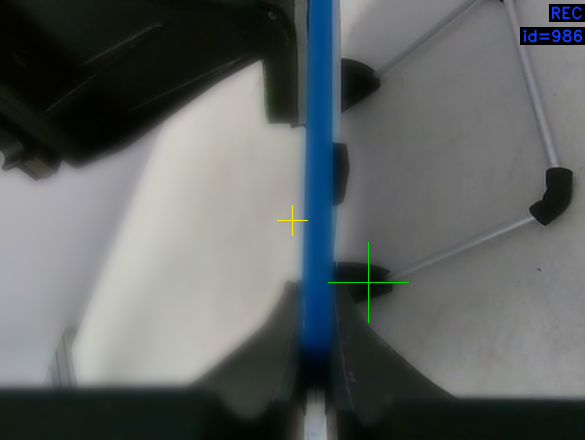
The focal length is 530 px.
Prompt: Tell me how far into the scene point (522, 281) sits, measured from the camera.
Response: About 229 millimetres.

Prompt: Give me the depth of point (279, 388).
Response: About 78 millimetres.

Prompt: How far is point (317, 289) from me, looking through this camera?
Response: About 102 millimetres.

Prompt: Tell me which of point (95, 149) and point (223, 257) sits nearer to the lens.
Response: Point (95, 149).

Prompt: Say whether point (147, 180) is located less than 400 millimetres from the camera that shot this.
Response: No.

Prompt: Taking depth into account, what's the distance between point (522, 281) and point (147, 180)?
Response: About 607 millimetres.

